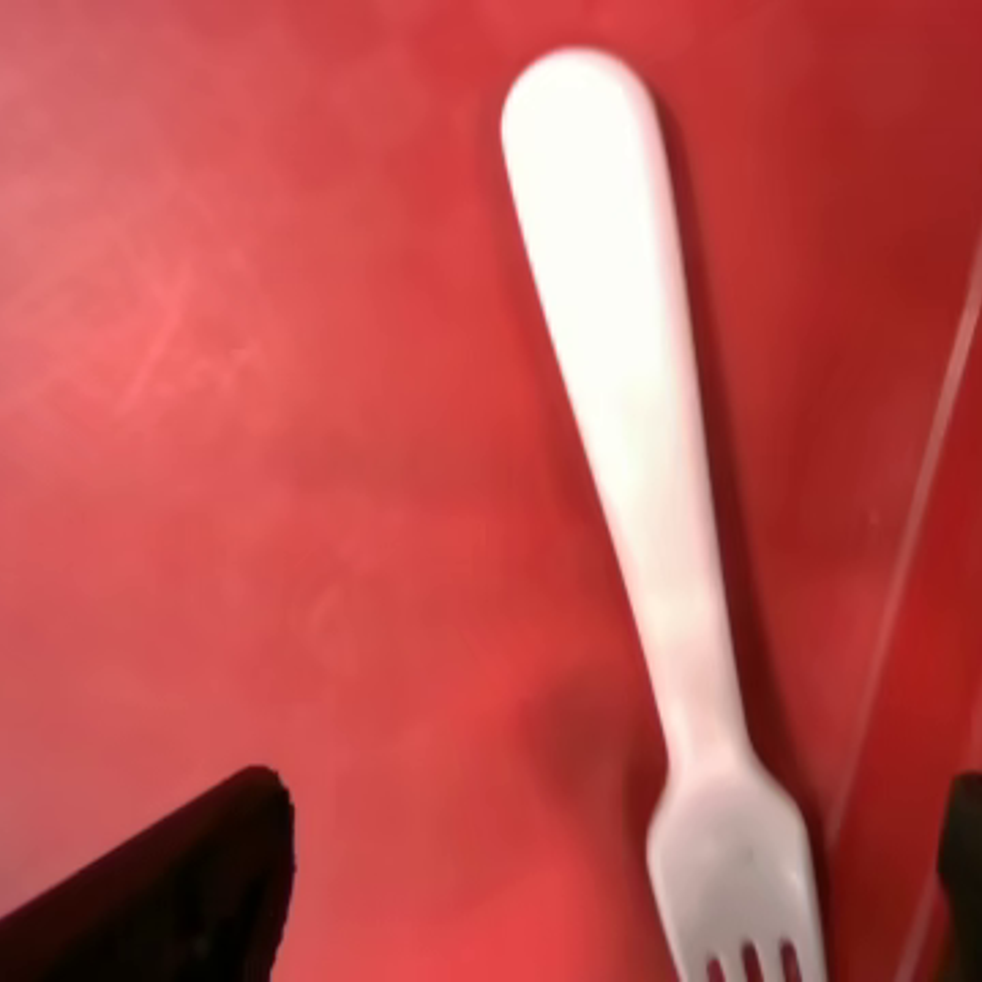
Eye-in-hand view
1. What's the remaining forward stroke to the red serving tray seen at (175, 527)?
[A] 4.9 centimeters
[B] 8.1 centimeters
[A]
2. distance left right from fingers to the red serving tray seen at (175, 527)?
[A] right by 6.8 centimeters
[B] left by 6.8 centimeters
[B]
